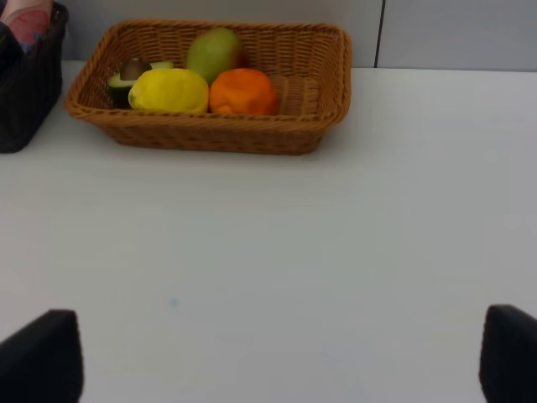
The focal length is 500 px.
- What depth does the camera see the tan basket at? Round it. Use a full sentence.
- By my estimate, the tan basket is 0.61 meters from the camera.
- Check the length of the tan basket. Round it. Use a full sentence.
- The real-world length of the tan basket comes to approximately 0.30 meters.
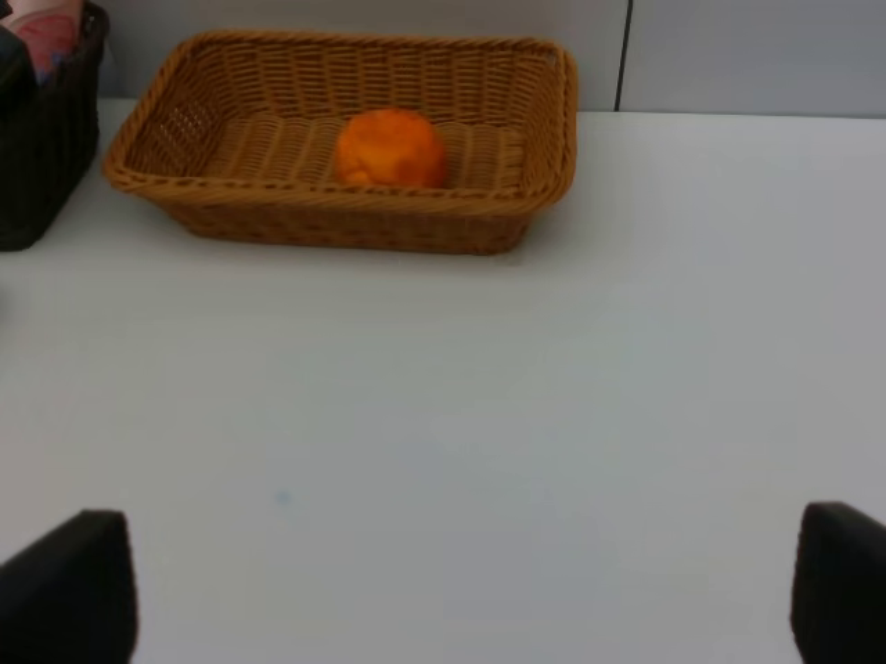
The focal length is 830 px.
- What depth does the camera see the orange at? Round it. Use a full sentence.
- By my estimate, the orange is 0.53 meters from the camera.
- Check the length of the light tan basket. Round it. Use a full sentence.
- The real-world length of the light tan basket comes to approximately 0.30 meters.
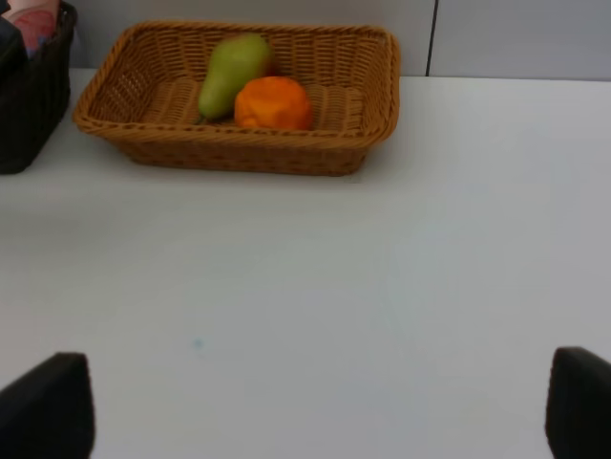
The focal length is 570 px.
- What depth does the camera see the tan basket at? Round it. Use a full sentence.
- By my estimate, the tan basket is 0.49 meters from the camera.
